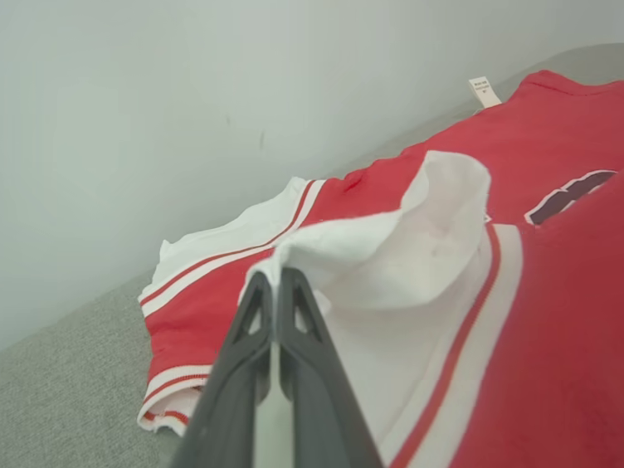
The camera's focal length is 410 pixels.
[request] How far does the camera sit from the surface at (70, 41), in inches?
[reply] 13.1 in
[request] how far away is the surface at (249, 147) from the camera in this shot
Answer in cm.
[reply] 46.8 cm
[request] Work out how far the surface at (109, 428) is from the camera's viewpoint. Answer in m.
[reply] 0.170 m
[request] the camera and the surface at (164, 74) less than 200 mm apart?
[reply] no
